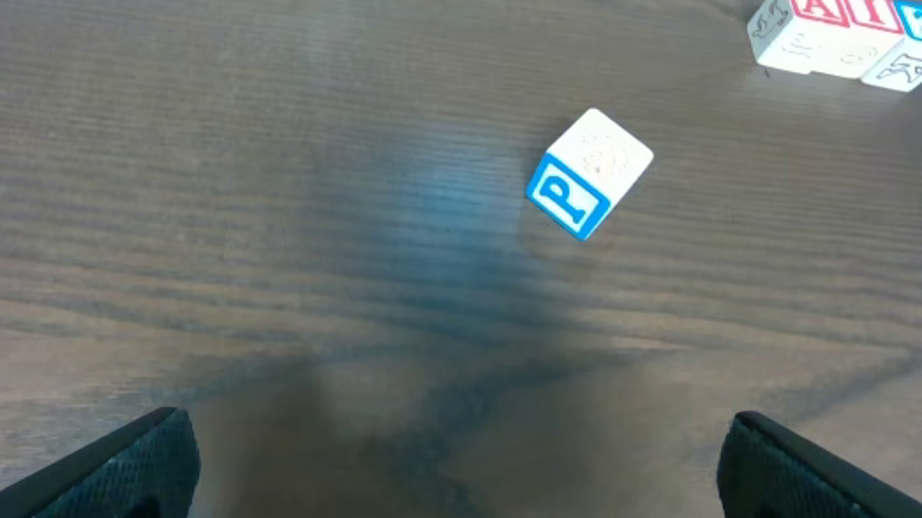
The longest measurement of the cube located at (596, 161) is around 1.6 inches.
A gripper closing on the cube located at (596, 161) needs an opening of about 1.1 inches.
